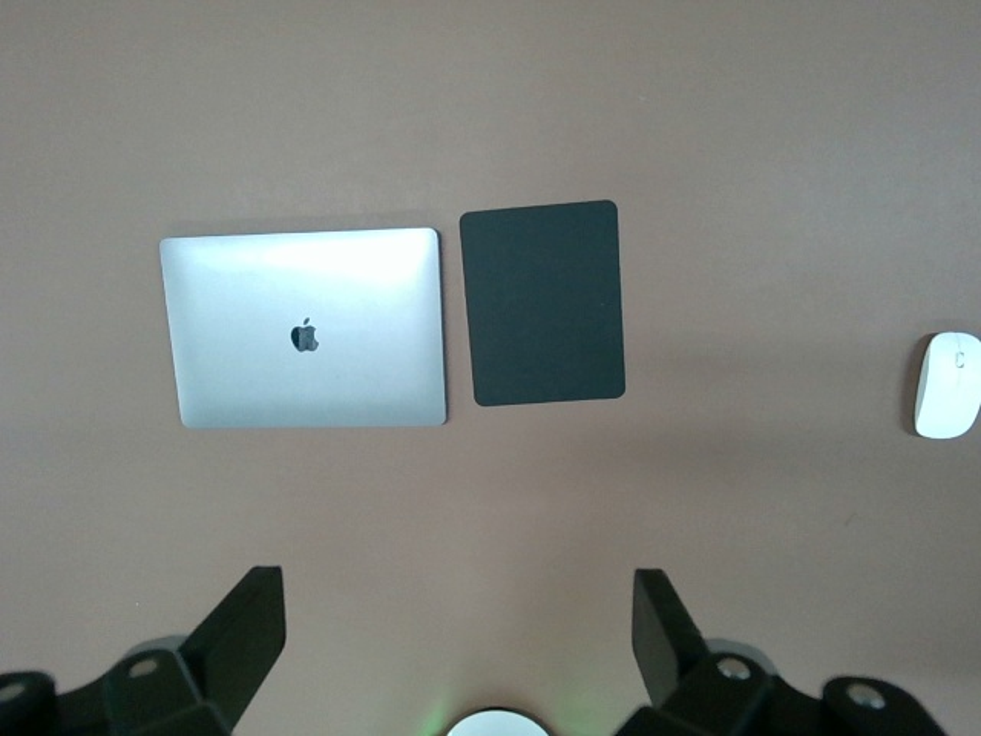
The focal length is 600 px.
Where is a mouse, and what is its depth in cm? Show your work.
Position in the image: (949, 384)
Edges: (947, 331), (947, 439)
Size in pixels = 439 - 331 = 108 px
True size ≈ 11.4 cm
Depth = focal length * true size / size in pixels = 600 * 11.4 / 108 = 63.3 cm
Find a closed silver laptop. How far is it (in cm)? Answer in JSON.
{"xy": [301, 328], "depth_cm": 64.3}
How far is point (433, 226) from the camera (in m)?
0.623
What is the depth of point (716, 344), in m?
0.629
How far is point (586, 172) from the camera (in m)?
0.606
